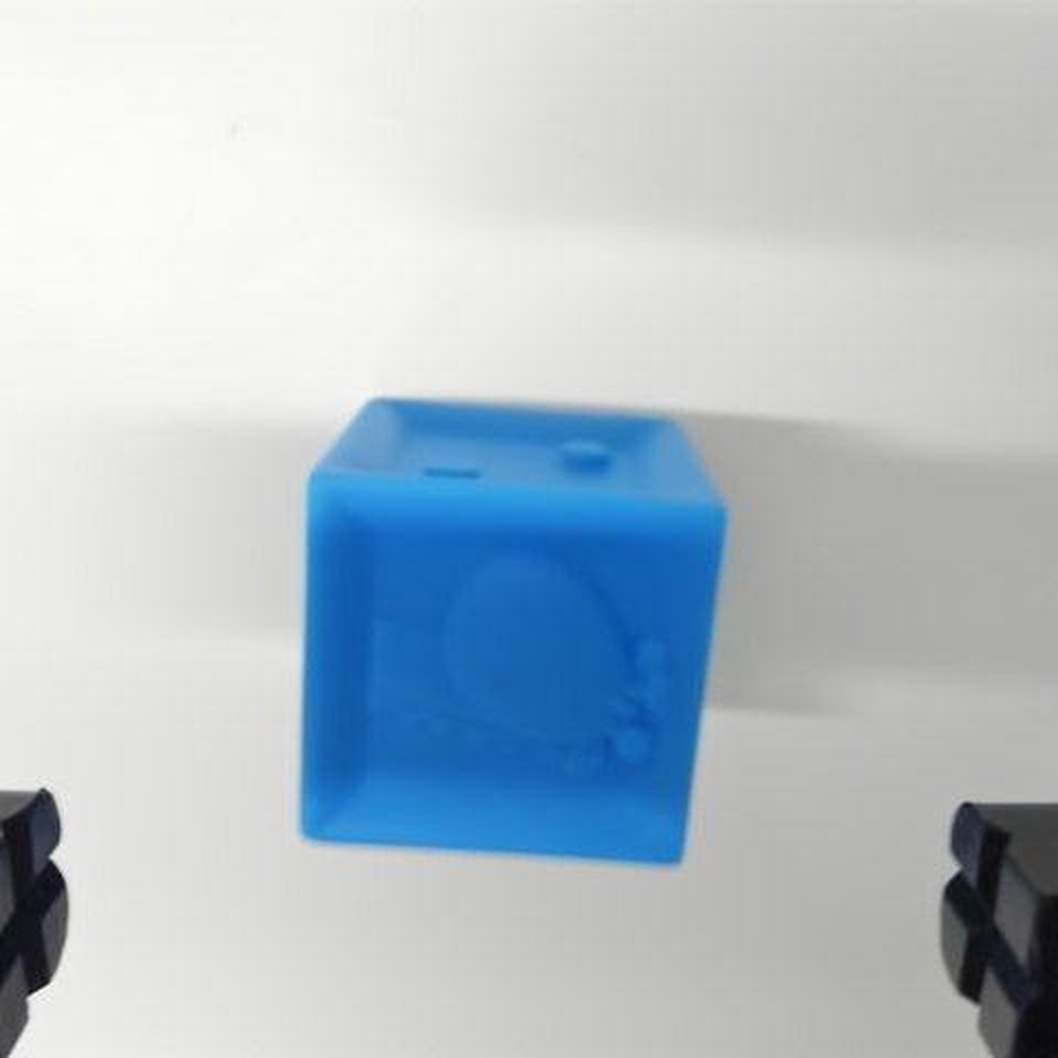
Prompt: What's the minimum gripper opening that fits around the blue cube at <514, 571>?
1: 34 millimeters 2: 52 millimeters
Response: 2

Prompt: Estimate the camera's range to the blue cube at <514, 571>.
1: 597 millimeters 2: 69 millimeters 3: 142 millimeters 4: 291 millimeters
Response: 3

